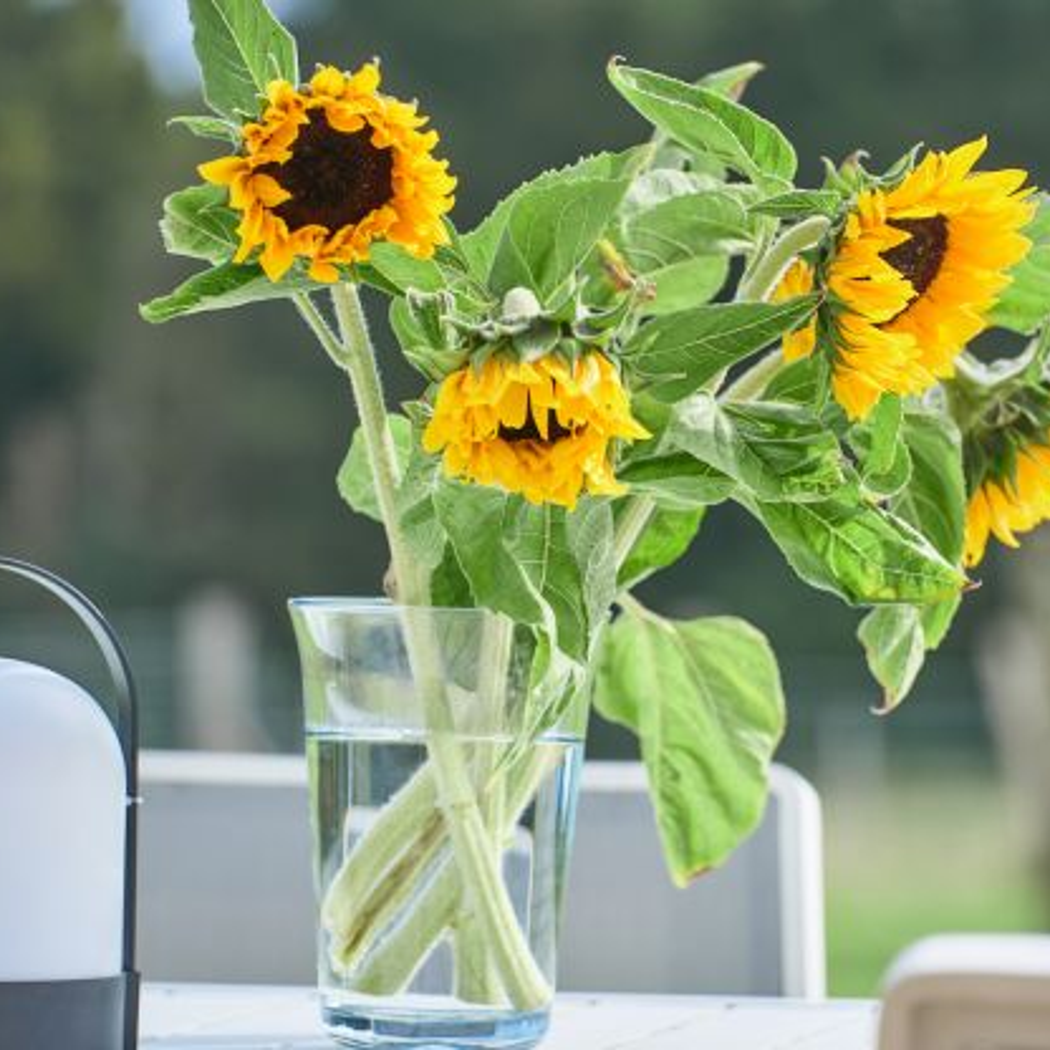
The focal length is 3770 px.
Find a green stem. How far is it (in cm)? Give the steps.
Location: (430, 670)
Endpoints: (334, 286), (521, 1008)
Size in pixels = sqrt((521 - 334)**2 + (1008 - 286)**2) = 746 px
True size ~ 33.4 cm
Depth = focal length * true size / size in pixels = 3770 * 33.4 / 746 = 168.8 cm
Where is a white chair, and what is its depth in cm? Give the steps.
Location: (612, 884)
Endpoints: (142, 864), (819, 909)
Size in pixels = sqrt((819 - 142)**2 + (909 - 864)**2) = 678 px
True size ~ 43.0 cm
Depth = focal length * true size / size in pixels = 3770 * 43.0 / 678 = 239.1 cm
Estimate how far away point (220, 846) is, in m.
2.408
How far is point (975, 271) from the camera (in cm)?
163.4
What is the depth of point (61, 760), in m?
1.610
